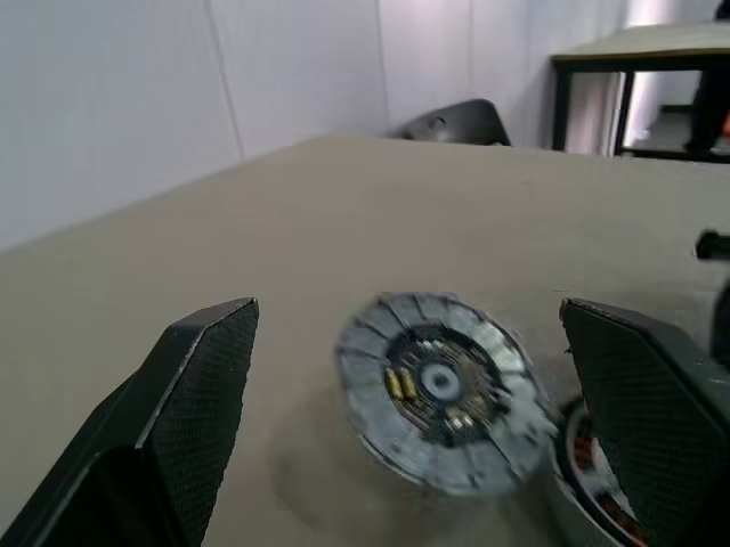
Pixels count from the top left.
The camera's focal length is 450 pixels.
Prompt: Distance of the spot at pixel [557, 483] from camera < 200 mm? (Y/N)
Response: Y

Prompt: Please report the distance between the lens and the lid located at [439, 389].
Response: 169 mm

Prompt: depth of the spot at pixel [205, 317]
Response: 84 mm

Prompt: If I'm looking through this camera, how far away is the spot at pixel [594, 354]?
Response: 90 mm

Prompt: What depth would a depth sensor at the camera report for the spot at pixel [230, 27]?
Response: 656 mm

